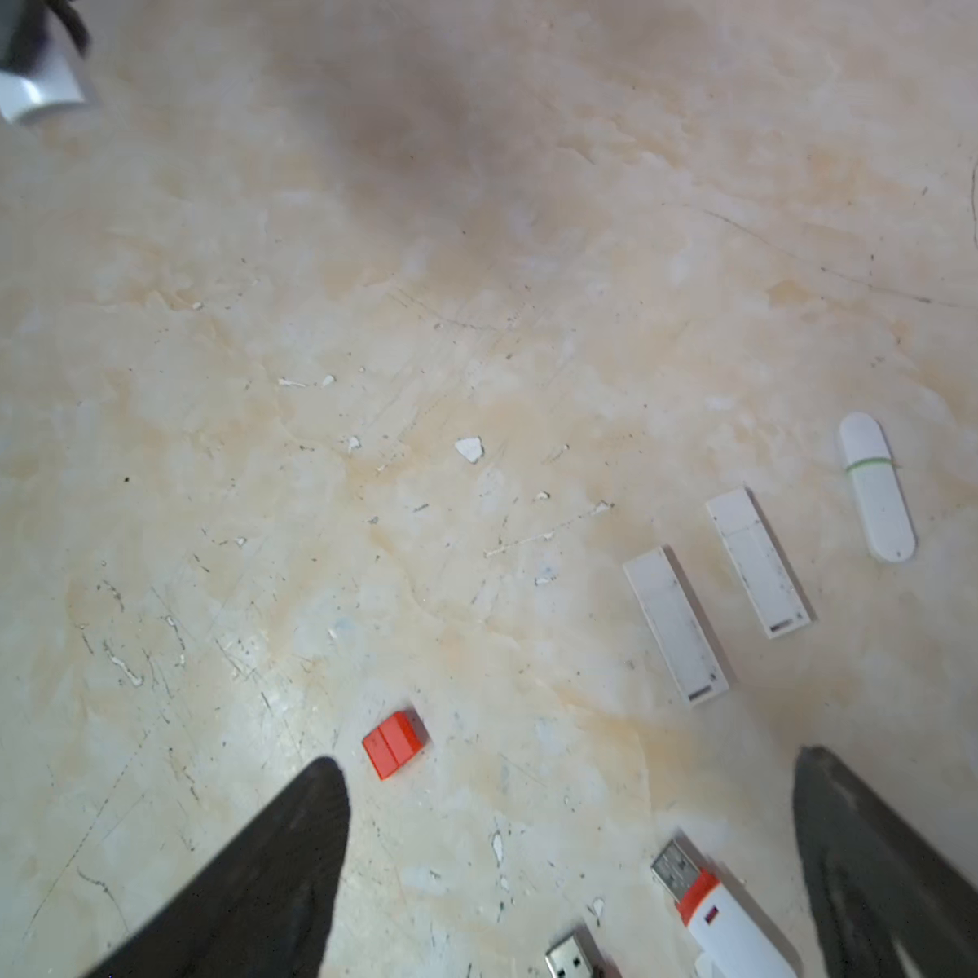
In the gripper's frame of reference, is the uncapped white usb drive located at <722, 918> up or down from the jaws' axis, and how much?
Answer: 0.118 meters down.
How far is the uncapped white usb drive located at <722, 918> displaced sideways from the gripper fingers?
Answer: 0.051 meters to the right.
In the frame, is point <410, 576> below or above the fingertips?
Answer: Above.
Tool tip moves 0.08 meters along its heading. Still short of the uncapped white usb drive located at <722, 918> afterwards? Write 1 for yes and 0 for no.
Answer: 0
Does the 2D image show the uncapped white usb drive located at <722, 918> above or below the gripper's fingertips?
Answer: Below.
